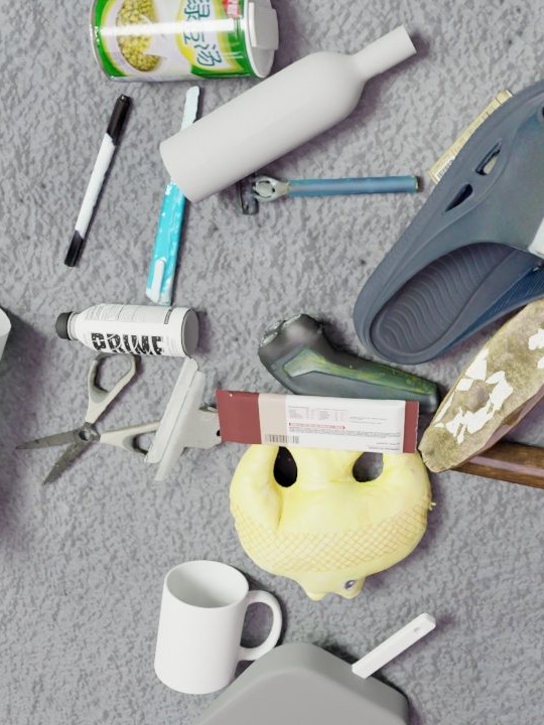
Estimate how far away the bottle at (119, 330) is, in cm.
76.6
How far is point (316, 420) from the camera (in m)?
0.722
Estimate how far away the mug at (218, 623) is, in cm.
83.3
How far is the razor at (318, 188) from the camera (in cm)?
70.6
